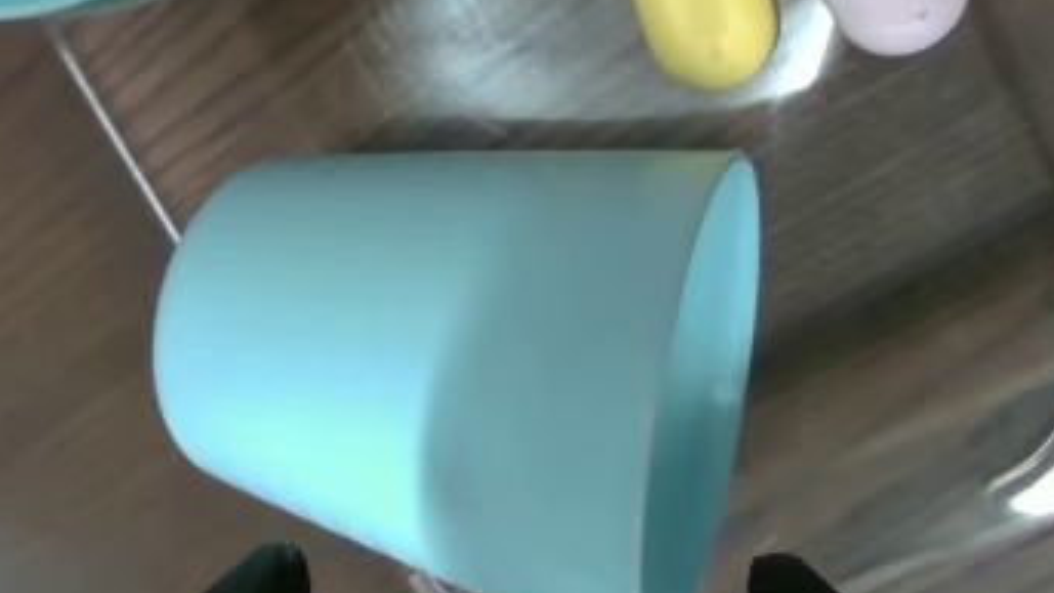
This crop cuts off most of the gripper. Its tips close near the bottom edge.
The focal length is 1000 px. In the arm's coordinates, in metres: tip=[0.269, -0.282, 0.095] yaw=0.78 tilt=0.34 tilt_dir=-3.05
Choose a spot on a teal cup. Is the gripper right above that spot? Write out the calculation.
Teal cup: at (459, 321)
Where the gripper would land: (585, 469)
Error right in the image ≈ -0.021 m
Error up in the image ≈ 0.013 m
Image right, in the arm's axes = (cos(yaw), sin(yaw)) = (cos(0.78), sin(0.78)) = (0.711, 0.703)
Image up, in the arm's axes = (-sin(yaw), cos(yaw)) = (-0.703, 0.711)
Move = error right × image right + error up × image up = -0.021 × (0.711, 0.703) + 0.013 × (-0.703, 0.711) = (-0.024, -0.006) m
New position = tip + move = (0.269, -0.282) + (-0.024, -0.006) = (0.245, -0.288) m
Length of the move = √((-0.024)² + (-0.006)²) = 0.025 m
Lined up (within 0.02 m)? 0.025 ≥ 0.02, so no
